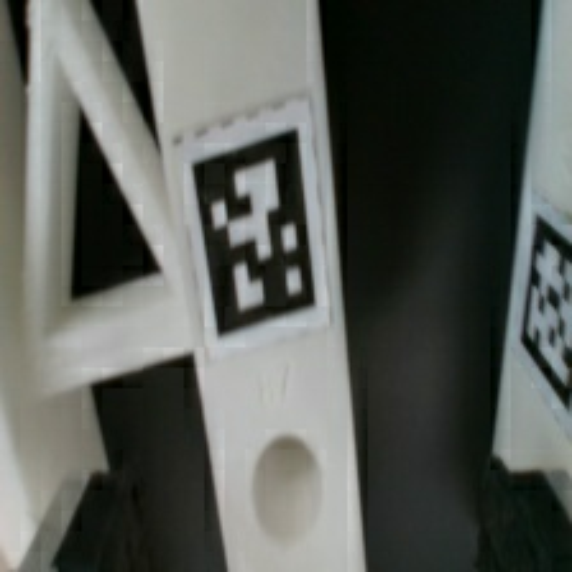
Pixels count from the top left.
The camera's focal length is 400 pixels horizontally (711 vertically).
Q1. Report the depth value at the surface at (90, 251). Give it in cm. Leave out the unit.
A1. 10.9

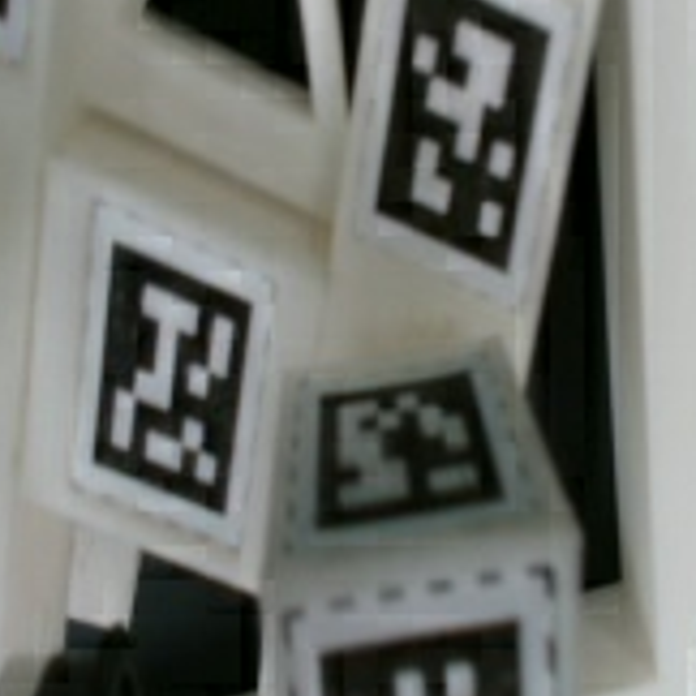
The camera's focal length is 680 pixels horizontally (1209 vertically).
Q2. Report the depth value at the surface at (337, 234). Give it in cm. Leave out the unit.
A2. 9.9

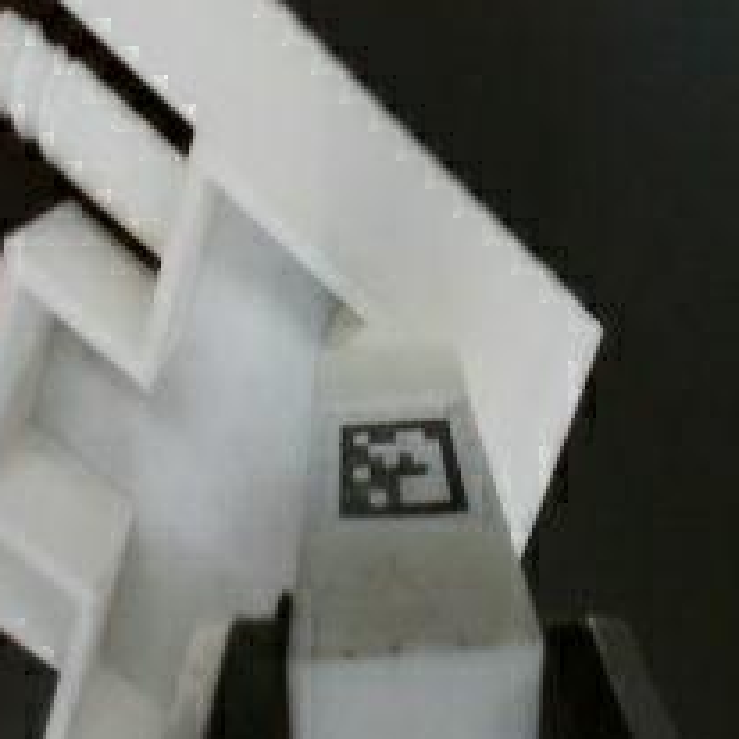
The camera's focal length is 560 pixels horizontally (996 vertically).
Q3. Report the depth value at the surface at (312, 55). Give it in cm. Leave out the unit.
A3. 11.9

